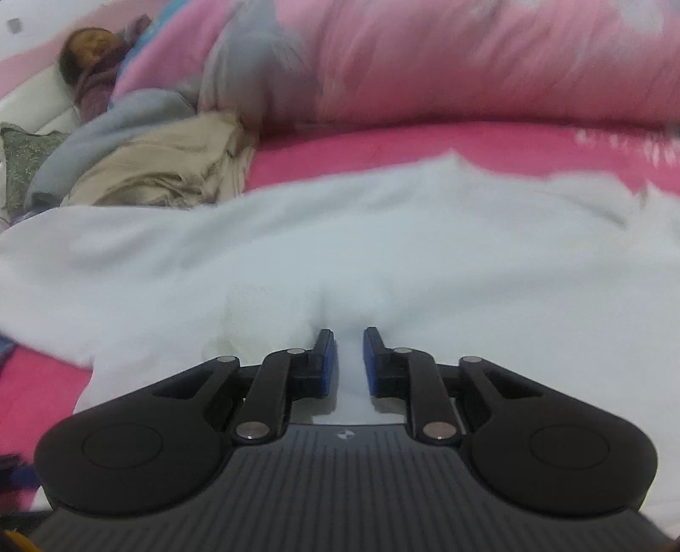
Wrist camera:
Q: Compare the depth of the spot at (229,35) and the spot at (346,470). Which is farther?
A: The spot at (229,35).
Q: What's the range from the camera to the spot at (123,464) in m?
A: 0.039 m.
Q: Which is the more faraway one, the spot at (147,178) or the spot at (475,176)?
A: The spot at (147,178).
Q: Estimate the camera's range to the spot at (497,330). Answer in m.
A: 0.131 m.
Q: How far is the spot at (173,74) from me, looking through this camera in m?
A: 0.333 m.
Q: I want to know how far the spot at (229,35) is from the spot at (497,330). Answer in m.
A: 0.384 m.
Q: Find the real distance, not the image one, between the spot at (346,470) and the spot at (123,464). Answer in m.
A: 0.041 m.
